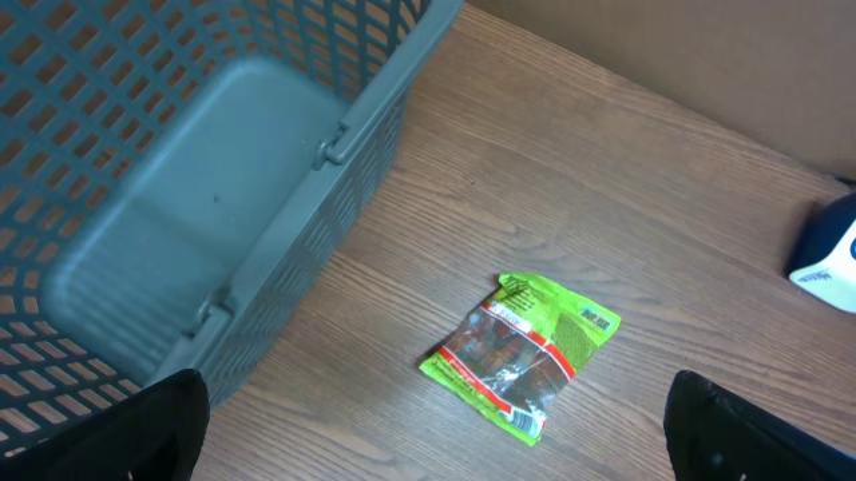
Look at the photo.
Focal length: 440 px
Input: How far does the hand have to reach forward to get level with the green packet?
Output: 11.2 inches
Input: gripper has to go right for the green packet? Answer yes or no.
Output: yes
